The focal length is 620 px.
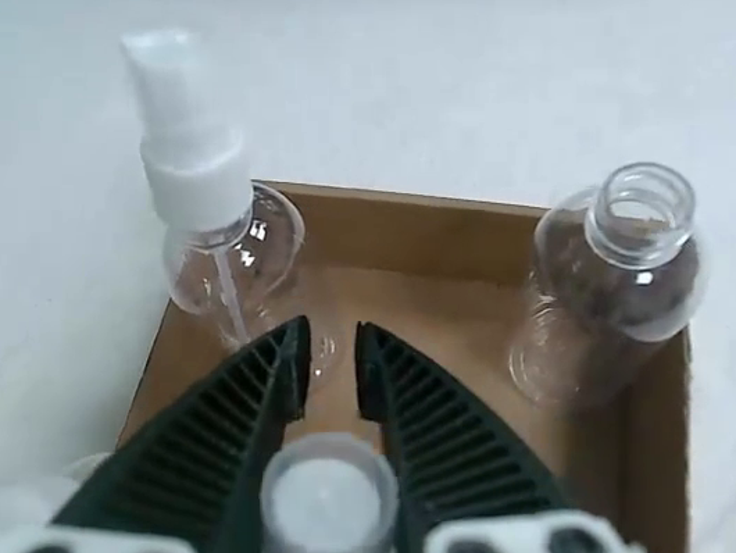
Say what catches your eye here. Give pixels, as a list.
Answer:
- bottle [327,492]

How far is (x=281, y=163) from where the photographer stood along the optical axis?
31.5 centimetres

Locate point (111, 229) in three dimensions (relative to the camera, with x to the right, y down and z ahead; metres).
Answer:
(-0.127, -0.023, 0.311)

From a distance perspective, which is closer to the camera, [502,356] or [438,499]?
[438,499]

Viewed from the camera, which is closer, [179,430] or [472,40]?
[179,430]

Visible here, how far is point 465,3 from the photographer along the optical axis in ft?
1.152

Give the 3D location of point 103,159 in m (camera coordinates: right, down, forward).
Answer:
(-0.141, -0.063, 0.334)

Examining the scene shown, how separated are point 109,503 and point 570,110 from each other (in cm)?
27.6

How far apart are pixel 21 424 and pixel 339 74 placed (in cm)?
22.9

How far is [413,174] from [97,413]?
17.6cm

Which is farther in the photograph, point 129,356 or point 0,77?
point 0,77

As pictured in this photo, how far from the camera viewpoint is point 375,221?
0.238 meters

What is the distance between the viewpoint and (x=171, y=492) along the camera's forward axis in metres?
0.090

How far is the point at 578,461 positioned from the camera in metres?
0.224

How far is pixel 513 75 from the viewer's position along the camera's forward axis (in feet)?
1.045

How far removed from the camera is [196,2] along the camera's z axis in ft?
1.273

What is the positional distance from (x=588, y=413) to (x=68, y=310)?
230 mm

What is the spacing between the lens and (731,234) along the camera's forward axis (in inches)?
10.16
